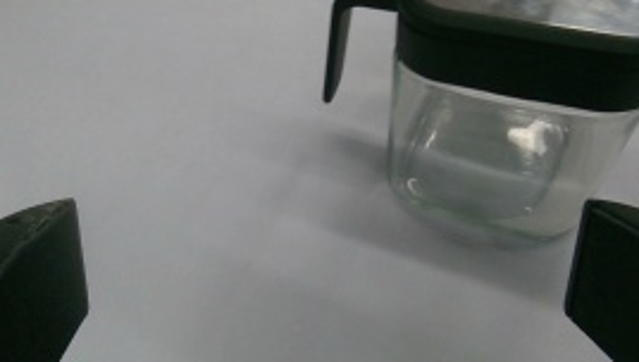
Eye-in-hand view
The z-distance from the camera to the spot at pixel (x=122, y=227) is 0.208 meters.
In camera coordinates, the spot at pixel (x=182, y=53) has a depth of 0.279 meters.
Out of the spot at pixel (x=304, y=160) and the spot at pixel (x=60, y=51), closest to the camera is the spot at pixel (x=304, y=160).
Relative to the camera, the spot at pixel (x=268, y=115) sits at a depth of 0.244 meters.
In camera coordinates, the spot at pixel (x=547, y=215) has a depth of 0.196 meters.
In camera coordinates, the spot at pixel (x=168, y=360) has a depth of 0.172 meters.
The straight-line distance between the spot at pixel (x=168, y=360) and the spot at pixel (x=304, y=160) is 0.099 meters.
